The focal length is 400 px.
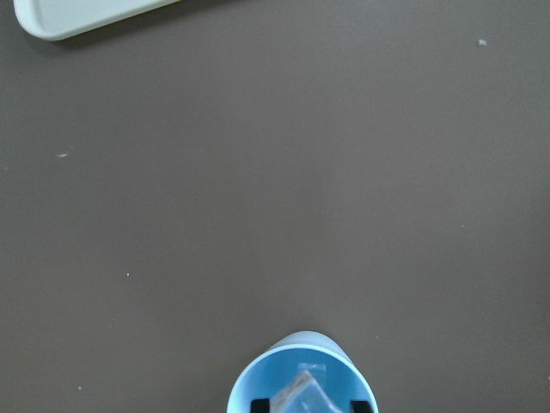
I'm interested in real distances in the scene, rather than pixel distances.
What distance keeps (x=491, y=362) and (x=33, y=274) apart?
0.346 meters

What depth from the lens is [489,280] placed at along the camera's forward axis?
0.272 m

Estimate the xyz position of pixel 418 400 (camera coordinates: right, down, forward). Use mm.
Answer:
(97, 133, 270)

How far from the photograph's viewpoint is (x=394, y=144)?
0.289 metres

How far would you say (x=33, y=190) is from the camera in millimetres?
324

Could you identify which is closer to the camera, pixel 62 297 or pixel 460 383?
pixel 460 383

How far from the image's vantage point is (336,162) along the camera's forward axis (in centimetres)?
29.4

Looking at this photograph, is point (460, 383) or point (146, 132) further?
point (146, 132)

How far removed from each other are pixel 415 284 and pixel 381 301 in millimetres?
26

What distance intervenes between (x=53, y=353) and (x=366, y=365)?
0.238 meters

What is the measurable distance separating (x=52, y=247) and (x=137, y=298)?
0.083m

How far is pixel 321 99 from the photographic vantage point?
0.984 ft

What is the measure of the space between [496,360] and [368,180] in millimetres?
149

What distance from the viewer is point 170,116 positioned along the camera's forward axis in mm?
315

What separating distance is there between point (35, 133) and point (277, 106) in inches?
7.98

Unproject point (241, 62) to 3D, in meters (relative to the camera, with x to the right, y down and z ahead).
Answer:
(-0.027, -0.112, 0.311)

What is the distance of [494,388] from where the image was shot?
26.4cm

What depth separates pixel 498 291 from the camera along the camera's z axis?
0.887ft

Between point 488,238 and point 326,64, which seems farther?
point 326,64

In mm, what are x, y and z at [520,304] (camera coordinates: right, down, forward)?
(165, 67, 268)

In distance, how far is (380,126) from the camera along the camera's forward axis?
292 mm
